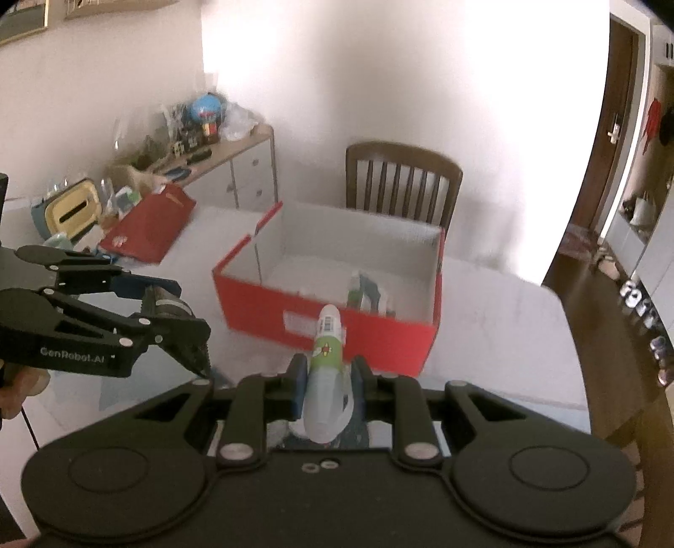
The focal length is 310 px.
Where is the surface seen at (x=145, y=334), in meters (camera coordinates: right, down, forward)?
(-0.097, 0.025, 0.144)

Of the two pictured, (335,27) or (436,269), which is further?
(335,27)

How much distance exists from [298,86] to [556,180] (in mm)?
1068

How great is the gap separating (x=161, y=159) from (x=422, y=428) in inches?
45.36

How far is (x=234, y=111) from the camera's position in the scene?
1.126 m

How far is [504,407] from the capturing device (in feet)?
0.235

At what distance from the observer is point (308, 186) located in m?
1.336

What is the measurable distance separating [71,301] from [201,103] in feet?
4.223

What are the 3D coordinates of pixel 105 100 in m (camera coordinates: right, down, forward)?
(-0.740, -0.614, 0.695)

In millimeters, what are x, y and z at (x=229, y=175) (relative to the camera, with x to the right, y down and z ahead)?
(-356, -396, 1023)

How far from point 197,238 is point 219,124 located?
0.768 meters

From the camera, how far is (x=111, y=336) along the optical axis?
12.3 centimetres

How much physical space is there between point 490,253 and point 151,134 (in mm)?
1425

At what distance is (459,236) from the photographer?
4.067 ft

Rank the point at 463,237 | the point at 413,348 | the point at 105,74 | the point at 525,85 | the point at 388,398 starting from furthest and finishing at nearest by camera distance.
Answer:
the point at 463,237, the point at 525,85, the point at 105,74, the point at 413,348, the point at 388,398

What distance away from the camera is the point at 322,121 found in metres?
1.124

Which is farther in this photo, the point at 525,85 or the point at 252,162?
the point at 252,162

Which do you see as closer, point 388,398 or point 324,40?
point 388,398

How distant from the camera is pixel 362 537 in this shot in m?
0.036

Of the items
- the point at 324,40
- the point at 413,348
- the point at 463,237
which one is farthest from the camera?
the point at 463,237

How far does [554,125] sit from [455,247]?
0.681m

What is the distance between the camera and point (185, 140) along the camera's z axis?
1.022 metres

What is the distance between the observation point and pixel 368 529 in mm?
37
